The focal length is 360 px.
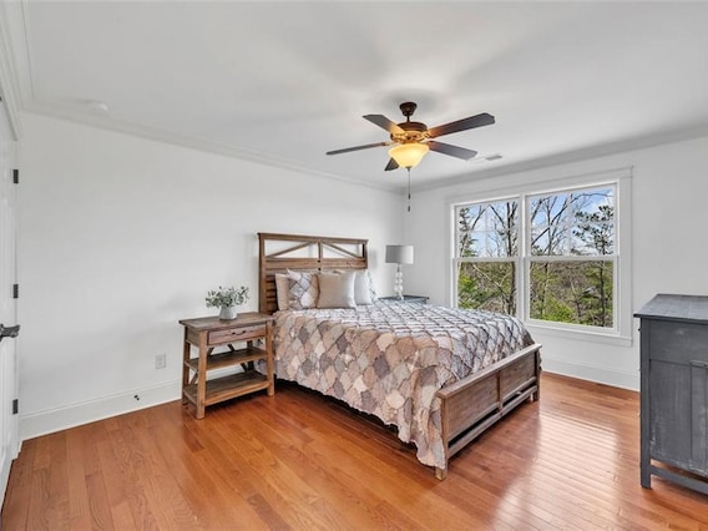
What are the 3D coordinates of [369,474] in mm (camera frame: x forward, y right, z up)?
(2174, 98, -1274)

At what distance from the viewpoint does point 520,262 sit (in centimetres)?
436

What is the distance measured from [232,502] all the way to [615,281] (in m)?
3.98

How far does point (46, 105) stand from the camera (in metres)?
2.69

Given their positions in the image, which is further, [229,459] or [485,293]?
[485,293]

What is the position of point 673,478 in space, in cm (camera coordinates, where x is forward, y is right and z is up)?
(191, 175, -116)

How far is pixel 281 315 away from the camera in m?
3.63

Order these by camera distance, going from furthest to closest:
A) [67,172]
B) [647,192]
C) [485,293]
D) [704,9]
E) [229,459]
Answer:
[485,293]
[647,192]
[67,172]
[229,459]
[704,9]

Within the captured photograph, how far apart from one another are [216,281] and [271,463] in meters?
1.94

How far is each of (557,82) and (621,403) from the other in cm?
279

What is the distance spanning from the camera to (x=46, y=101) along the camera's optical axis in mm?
2648

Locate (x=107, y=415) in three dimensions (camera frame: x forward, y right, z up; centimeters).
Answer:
(298, -202, -123)

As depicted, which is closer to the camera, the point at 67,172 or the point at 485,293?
the point at 67,172

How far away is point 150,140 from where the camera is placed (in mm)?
3249

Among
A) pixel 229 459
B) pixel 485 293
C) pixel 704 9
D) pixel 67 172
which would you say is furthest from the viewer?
pixel 485 293

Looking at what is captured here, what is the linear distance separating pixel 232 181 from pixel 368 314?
1.98 meters

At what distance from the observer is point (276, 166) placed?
4.11m

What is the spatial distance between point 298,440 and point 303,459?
0.84 feet

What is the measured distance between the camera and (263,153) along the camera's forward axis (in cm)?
384

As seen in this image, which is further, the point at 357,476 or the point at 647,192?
the point at 647,192

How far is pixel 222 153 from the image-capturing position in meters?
3.67

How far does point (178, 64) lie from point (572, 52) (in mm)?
2299

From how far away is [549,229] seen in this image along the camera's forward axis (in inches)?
165
